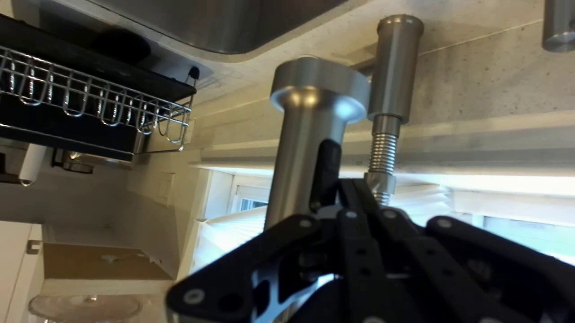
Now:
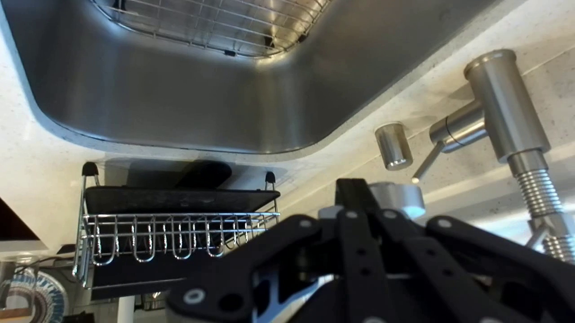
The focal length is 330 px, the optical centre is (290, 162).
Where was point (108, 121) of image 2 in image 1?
out of view
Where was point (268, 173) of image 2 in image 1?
[193, 68]
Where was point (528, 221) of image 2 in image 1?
[365, 173]
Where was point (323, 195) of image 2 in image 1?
[248, 110]
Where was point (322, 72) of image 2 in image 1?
out of view
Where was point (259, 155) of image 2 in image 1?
[185, 45]
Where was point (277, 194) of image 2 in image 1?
[194, 90]
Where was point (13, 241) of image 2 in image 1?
out of view
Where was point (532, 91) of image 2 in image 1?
[431, 69]
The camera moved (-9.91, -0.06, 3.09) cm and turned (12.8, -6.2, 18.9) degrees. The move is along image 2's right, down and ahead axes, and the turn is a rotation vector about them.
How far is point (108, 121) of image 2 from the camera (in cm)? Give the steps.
In image 1: out of view, so can't triangulate
Depth ~ 48.7 cm
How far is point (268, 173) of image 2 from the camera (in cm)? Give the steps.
In image 1: (193, 68)
Lens distortion: small
Corrected for the turn = (193, 68) rotated by (-12.8, 6.2, -18.9) degrees = (220, 173)
Shift in x = 220 - 268 = -48 px
Pixels from centre = 220 - 290 = -70 px
Depth = (focal length * move right - pixels from centre * move ahead) / shift = (330 * (-9.91) - (-70) * 3.09) / (-48) = (-3270.3 - (-216.3)) / (-48) = -3054 / (-48) = 63.6 cm
